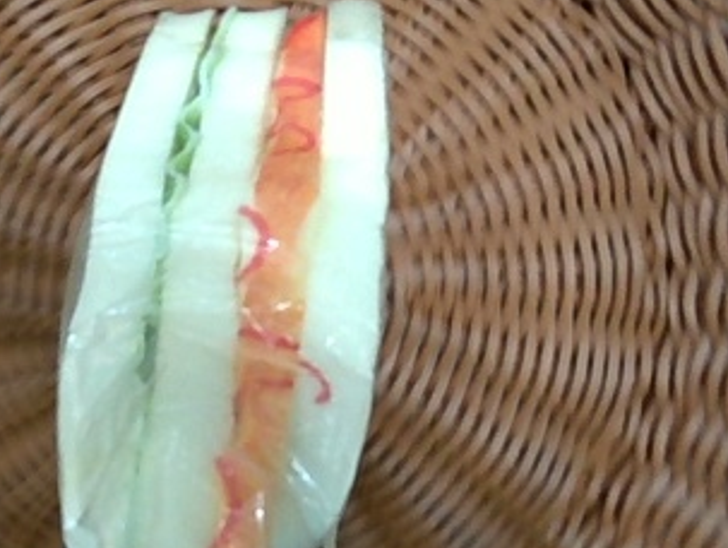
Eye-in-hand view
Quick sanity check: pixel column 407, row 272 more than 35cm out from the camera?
No.
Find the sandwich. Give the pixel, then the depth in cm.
column 234, row 354, 14.5cm
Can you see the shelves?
No.
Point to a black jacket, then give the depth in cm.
Not in the image.
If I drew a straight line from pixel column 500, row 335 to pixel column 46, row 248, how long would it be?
11.9cm.
